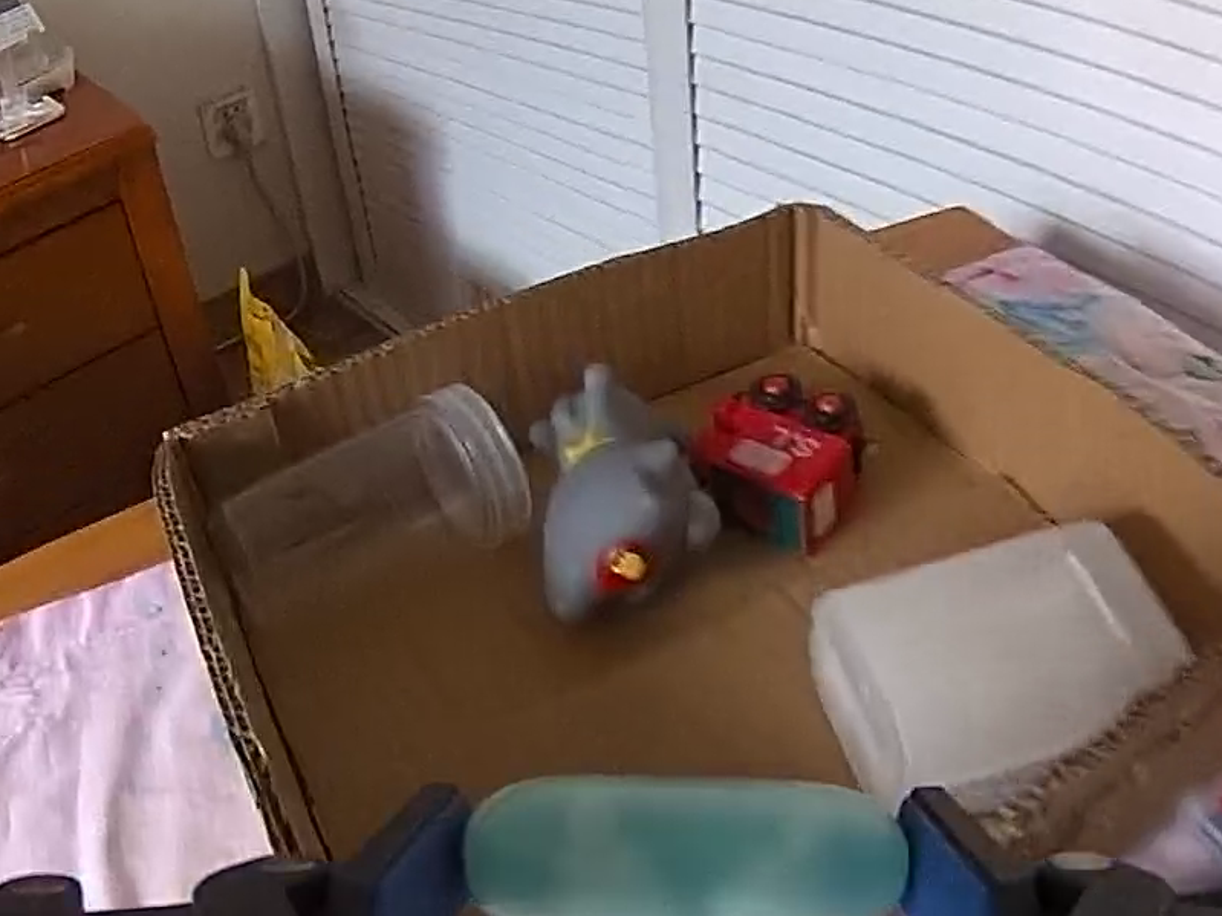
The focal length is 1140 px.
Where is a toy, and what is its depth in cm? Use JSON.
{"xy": [627, 509], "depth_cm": 31.3}
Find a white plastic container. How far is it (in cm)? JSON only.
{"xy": [959, 675], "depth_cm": 26.6}
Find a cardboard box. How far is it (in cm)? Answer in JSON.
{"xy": [441, 675], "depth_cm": 32.9}
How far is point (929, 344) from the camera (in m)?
0.38
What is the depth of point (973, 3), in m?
0.59
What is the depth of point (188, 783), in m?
0.32
